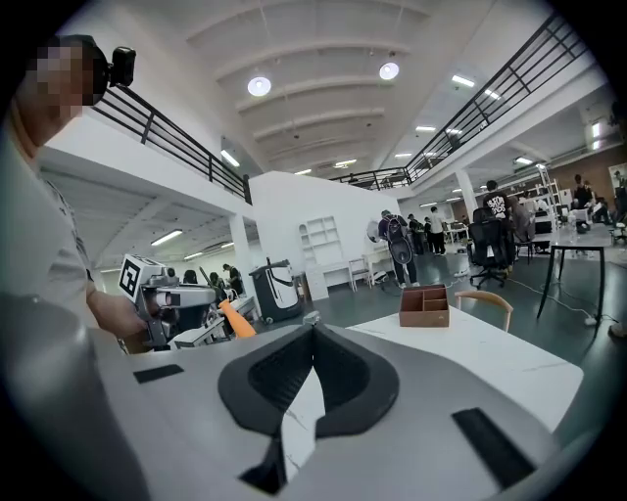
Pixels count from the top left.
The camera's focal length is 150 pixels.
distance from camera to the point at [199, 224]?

10.7 feet

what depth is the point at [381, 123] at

16.6 feet

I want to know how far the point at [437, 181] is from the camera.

11.7 feet

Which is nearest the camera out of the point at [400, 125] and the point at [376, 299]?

the point at [376, 299]

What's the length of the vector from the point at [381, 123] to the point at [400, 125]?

4.2 feet

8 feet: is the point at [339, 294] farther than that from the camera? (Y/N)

Y

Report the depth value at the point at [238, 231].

9.6 feet

